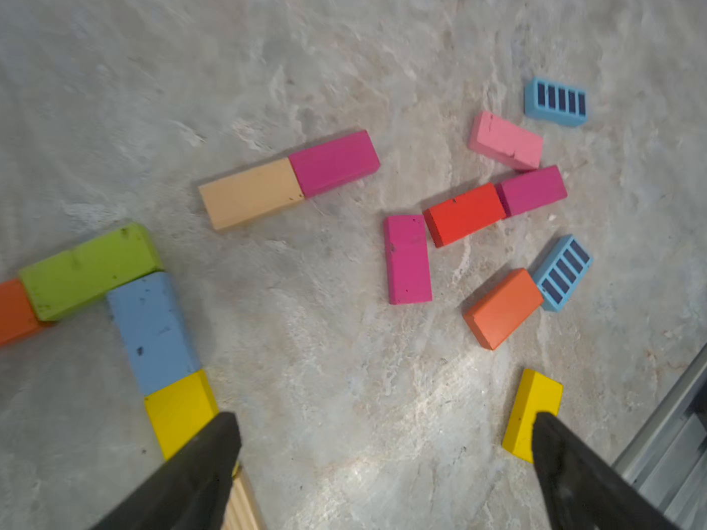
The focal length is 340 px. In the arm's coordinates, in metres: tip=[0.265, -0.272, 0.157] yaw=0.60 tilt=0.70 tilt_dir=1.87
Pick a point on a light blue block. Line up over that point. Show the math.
Light blue block: pixel (153, 334)
Where the gripper would land: (335, 354)
Offset right in the image ~ -0.107 m
Offset up in the image ~ 0.017 m
Image right, in the arm's axes = (cos(yaw), sin(yaw)) = (cos(0.60), sin(0.60)) = (0.825, 0.565)
Image up, in the arm's axes = (-sin(yaw), cos(yaw)) = (-0.565, 0.825)
Move = offset right * image right + offset up * image up = -0.107 * (0.825, 0.565) + 0.017 * (-0.565, 0.825) = (-0.098, -0.046) m
New position = tip + move = (0.265, -0.272) + (-0.098, -0.046) = (0.167, -0.318) m
Length of the move = sqrt((-0.098)**2 + (-0.046)**2) = 0.108 m
Lined up before the move (within 0.02 m)? 0.108 >= 0.02, so no
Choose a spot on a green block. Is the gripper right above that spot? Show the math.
Green block: pixel (88, 268)
Where the gripper would land: (335, 354)
Offset right in the image ~ -0.144 m
Offset up in the image ~ 0.052 m
Image right, in the arm's axes = (cos(yaw), sin(yaw)) = (cos(0.60), sin(0.60)) = (0.825, 0.565)
Image up, in the arm's axes = (-sin(yaw), cos(yaw)) = (-0.565, 0.825)
Move = offset right * image right + offset up * image up = -0.144 * (0.825, 0.565) + 0.052 * (-0.565, 0.825) = (-0.148, -0.038) m
New position = tip + move = (0.265, -0.272) + (-0.148, -0.038) = (0.117, -0.310) m
Length of the move = sqrt((-0.148)**2 + (-0.038)**2) = 0.153 m
Lined up (within 0.02 m)? 0.153 >= 0.02, so no
